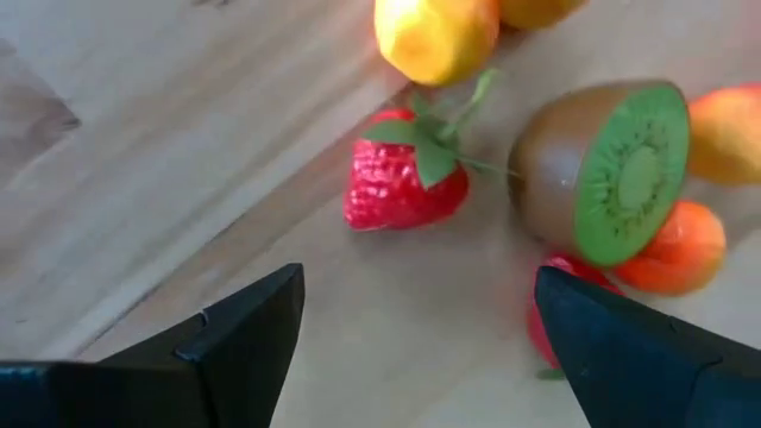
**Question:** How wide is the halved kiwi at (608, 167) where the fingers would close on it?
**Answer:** Maybe 4.8 centimeters.

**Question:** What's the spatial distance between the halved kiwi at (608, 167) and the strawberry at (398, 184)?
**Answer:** Somewhere around 4.9 centimeters.

